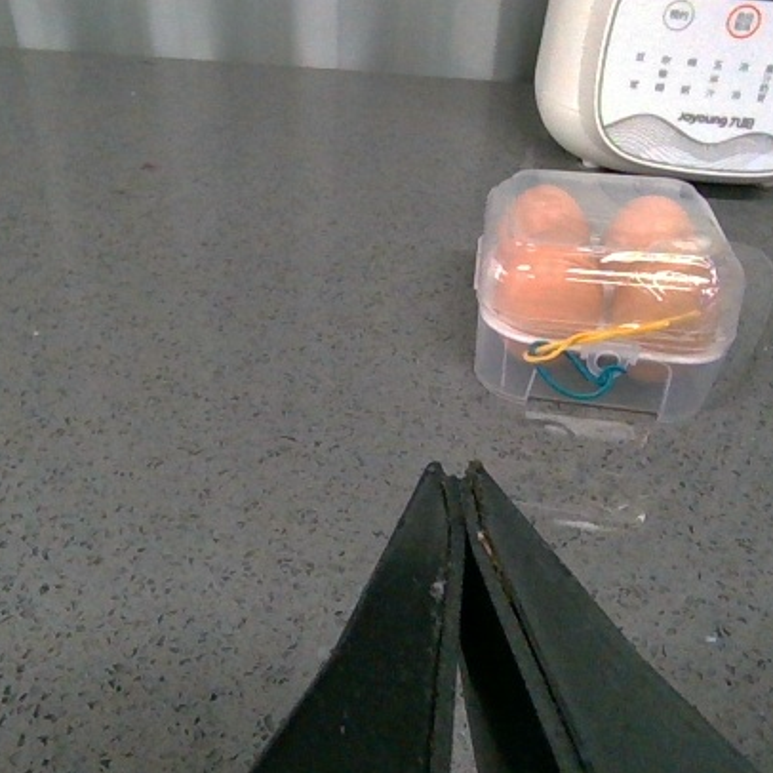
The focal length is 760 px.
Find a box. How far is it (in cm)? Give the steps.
Location: (610, 277)
Endpoints: (474, 278), (739, 308)
Size in pixels = √((739 - 474)² + (308 - 278)²) = 267 px
Actual size ≈ 10.0 cm
Depth = focal length · actual size / size in pixels = 760 · 10.0 / 267 = 28.5 cm
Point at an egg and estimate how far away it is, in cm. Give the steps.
Location: (652, 223)
Endpoints: (614, 222), (692, 222)
Size in pixels = 692 - 614 = 78 px
Actual size ≈ 3.1 cm
Depth = focal length · actual size / size in pixels = 760 · 3.1 / 78 = 30.2 cm
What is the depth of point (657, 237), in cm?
31.4
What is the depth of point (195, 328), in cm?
34.5
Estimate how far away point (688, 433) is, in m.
0.30
